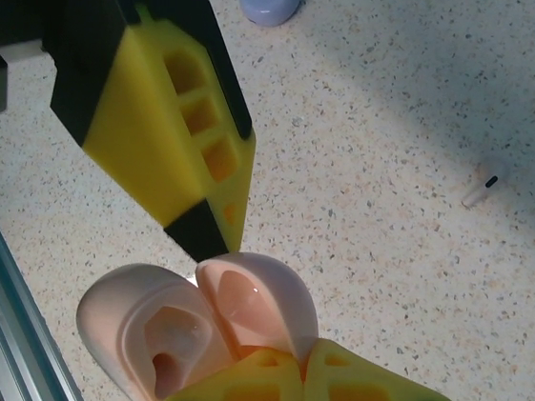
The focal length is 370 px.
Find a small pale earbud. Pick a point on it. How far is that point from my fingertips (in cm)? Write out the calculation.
Where the fingertips would meet: pixel (304, 362), depth: about 9.3 cm
Small pale earbud: pixel (493, 170), depth: about 22.1 cm
Ahead = object depth - fingertip depth = 22.1 - 9.3 = 12.8 cm
Right of the fingertips: about 11.4 cm
Down from the fingertips: about -6.7 cm
Distance = sqrt(ahead^2 + right^2 + down^2) = sqrt(12.8^2 + 11.4^2 + (-6.7)^2) = 18.4 cm
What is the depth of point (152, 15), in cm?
8.2
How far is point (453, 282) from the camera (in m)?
0.22
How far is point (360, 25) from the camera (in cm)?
26.5
